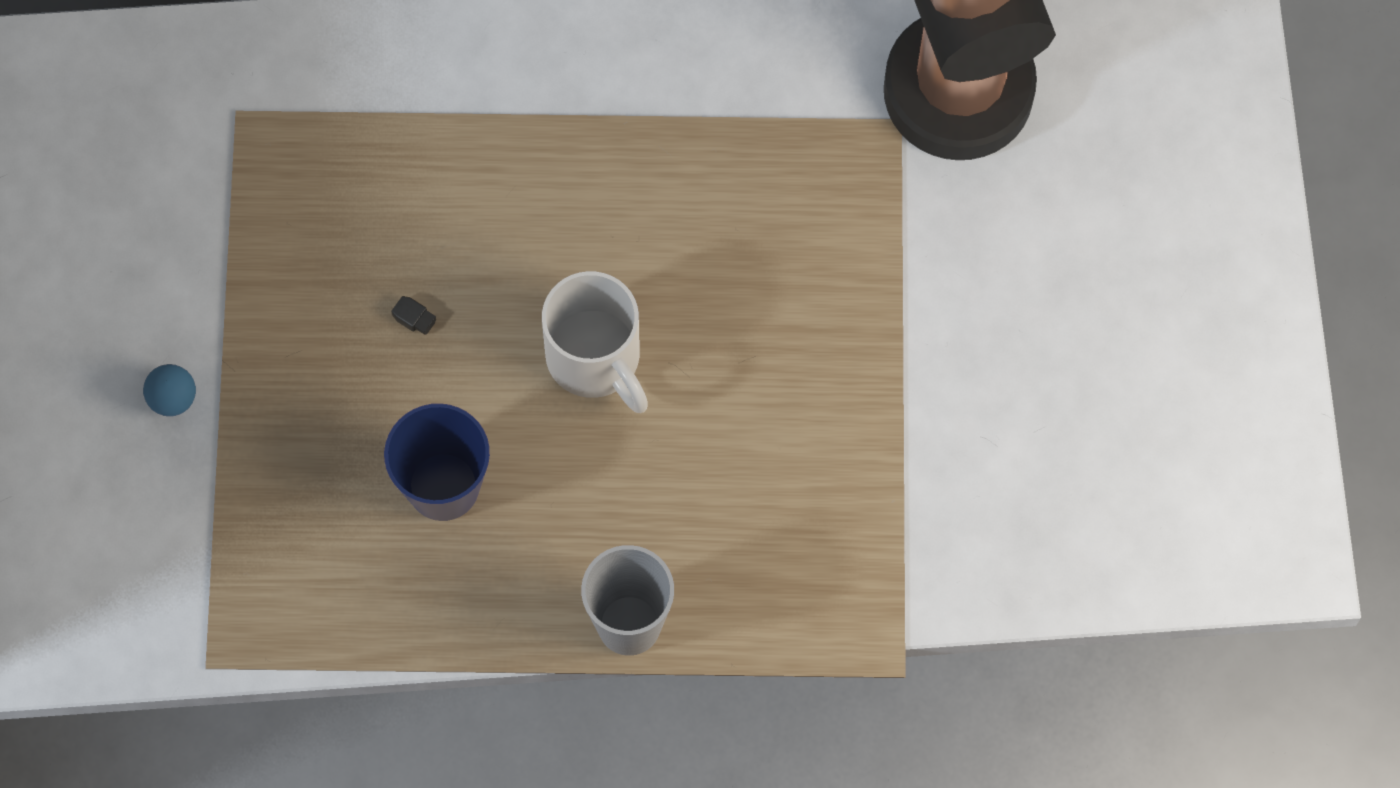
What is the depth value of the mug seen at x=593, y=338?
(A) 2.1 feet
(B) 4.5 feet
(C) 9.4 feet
C
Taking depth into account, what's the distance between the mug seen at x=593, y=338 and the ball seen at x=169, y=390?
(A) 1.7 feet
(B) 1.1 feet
B
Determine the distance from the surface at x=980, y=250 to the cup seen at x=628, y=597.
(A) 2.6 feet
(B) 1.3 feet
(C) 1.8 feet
B
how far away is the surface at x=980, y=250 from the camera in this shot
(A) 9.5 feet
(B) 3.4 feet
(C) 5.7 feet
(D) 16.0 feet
A
